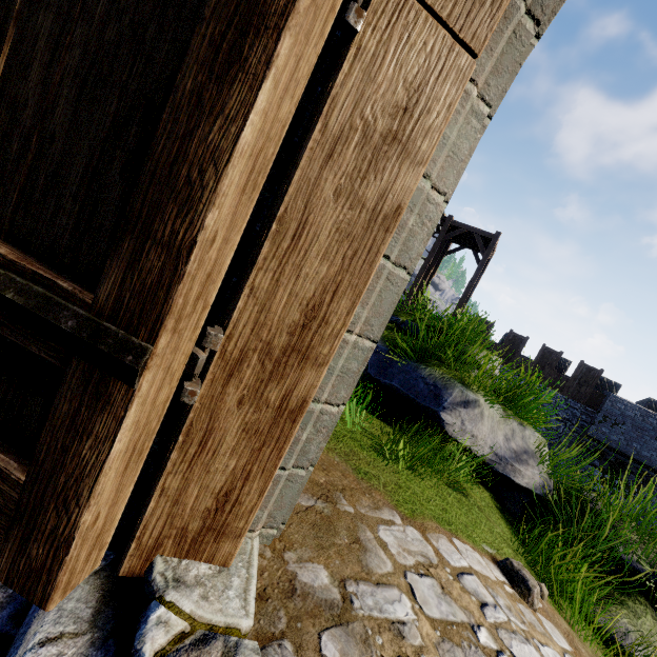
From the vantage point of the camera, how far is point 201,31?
2.66 ft

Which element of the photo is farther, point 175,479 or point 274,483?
point 274,483

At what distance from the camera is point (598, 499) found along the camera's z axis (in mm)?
4081

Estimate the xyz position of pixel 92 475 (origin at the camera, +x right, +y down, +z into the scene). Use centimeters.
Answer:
(-66, 41, 94)

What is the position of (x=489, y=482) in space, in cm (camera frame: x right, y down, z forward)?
(204, 196, 429)

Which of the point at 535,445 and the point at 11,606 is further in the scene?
the point at 535,445

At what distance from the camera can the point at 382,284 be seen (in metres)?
1.51

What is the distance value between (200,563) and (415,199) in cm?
173

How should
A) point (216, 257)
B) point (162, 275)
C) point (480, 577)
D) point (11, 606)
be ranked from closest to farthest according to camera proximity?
point (162, 275) → point (216, 257) → point (11, 606) → point (480, 577)

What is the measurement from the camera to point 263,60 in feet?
2.60

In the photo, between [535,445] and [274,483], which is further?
[535,445]

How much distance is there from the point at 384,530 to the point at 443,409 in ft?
7.18

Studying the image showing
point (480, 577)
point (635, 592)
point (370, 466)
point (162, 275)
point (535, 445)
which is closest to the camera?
point (162, 275)

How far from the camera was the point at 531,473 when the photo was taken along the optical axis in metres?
4.30

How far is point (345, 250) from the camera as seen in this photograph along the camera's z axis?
1.19 metres

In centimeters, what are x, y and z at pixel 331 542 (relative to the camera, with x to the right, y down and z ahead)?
(1, 119, 187)

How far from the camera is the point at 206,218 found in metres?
0.84

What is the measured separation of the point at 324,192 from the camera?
1108mm

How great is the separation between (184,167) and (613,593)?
209 inches

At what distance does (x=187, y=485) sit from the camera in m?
1.25

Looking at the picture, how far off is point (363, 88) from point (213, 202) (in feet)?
2.08

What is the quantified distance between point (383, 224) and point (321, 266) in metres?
0.27

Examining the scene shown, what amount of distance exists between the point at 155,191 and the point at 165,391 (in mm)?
575
